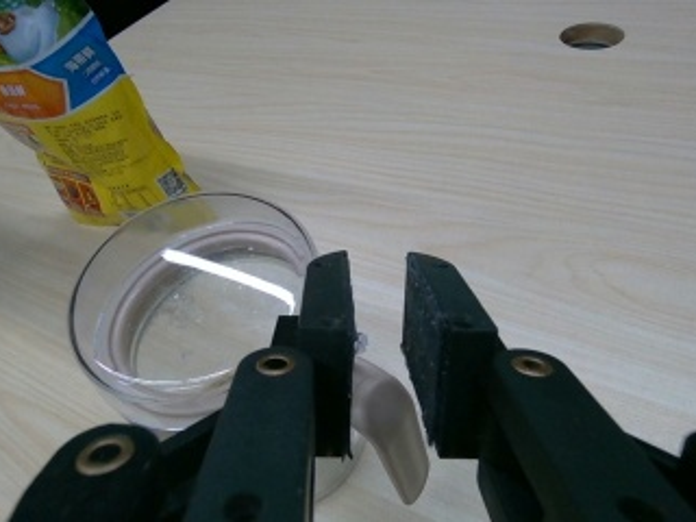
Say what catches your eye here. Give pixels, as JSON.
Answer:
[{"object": "handle", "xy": [388, 418]}]

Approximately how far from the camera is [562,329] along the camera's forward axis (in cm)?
23.0

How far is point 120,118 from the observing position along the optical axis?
0.252 meters

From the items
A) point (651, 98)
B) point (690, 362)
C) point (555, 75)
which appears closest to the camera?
point (690, 362)

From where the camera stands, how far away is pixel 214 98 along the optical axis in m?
0.438

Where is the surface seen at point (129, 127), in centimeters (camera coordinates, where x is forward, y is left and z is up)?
(25.8, 12.2, 7.4)

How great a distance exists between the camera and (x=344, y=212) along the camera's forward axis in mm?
309

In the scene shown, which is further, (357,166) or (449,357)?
(357,166)

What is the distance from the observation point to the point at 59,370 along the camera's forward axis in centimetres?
26.0

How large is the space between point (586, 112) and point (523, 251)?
144 millimetres

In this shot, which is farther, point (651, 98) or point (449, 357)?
point (651, 98)

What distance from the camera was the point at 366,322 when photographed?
250mm

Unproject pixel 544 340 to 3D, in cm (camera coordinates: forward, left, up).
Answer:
(22.8, -9.4, -3.8)

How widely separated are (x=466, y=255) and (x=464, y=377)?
19.9 cm

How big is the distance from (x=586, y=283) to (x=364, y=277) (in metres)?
0.116

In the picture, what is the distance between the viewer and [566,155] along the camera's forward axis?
0.312m

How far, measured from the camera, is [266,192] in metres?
0.335

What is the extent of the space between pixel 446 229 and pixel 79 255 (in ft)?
0.819
